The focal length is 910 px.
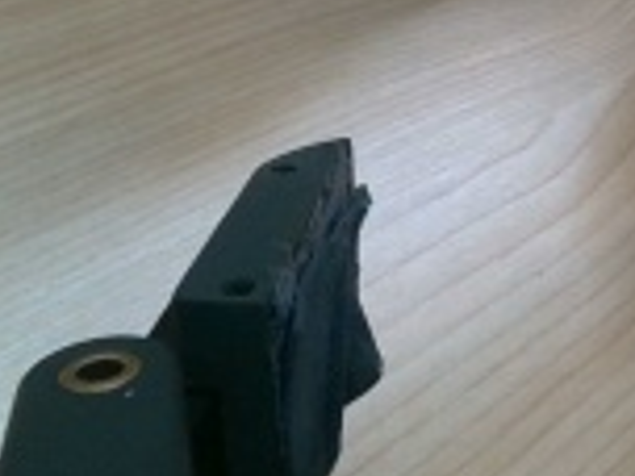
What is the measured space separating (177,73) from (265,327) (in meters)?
0.131

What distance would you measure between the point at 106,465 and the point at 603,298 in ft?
0.505

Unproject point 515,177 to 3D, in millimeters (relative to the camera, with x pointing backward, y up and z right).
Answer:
(-206, 14, 46)

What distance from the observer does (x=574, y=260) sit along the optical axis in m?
0.201

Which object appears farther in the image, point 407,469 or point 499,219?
point 499,219

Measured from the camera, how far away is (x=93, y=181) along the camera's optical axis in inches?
7.31

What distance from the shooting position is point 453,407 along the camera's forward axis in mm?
182

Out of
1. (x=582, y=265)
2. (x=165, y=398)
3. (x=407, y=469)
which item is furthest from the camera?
(x=582, y=265)

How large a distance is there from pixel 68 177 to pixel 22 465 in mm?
124

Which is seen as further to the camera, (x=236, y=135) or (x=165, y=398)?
(x=236, y=135)

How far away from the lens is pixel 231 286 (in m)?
0.080

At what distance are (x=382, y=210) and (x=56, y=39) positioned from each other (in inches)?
2.96

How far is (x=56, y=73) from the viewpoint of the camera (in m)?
0.193

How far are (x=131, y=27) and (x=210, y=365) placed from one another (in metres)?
0.137

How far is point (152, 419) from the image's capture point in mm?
70

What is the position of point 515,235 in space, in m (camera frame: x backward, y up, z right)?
(-0.200, 0.000, 0.045)

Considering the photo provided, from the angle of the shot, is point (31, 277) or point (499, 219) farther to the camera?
point (499, 219)

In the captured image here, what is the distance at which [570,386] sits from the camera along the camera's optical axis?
18.9 centimetres

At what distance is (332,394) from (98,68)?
11.9 cm

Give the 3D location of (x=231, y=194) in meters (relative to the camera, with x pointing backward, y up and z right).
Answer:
(-0.190, 0.009, -0.016)

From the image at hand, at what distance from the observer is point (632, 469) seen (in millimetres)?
184

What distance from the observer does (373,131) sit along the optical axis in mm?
203

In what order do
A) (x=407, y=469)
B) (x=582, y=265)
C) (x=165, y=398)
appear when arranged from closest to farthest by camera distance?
(x=165, y=398) < (x=407, y=469) < (x=582, y=265)
